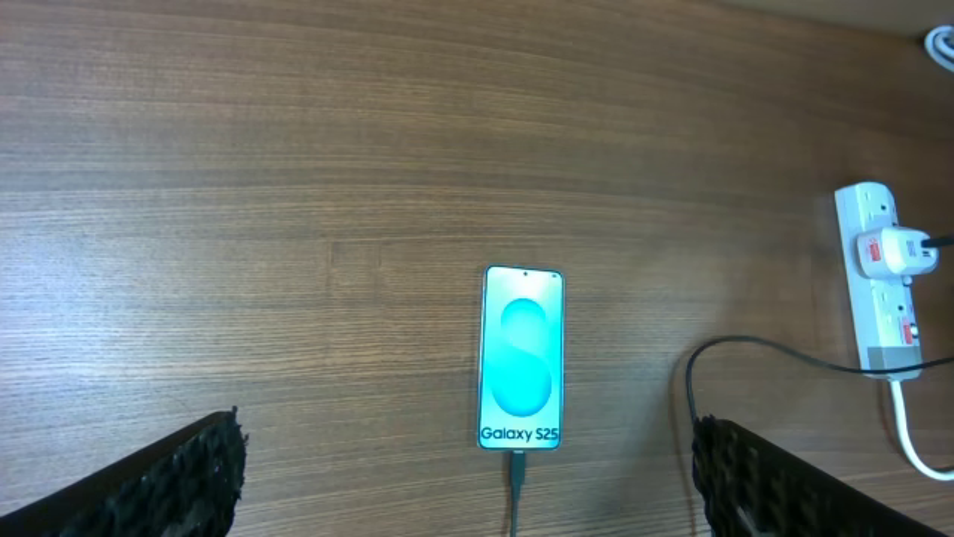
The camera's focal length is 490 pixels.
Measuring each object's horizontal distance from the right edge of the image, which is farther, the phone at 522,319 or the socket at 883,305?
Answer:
The phone
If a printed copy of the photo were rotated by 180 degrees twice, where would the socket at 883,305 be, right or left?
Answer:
Right
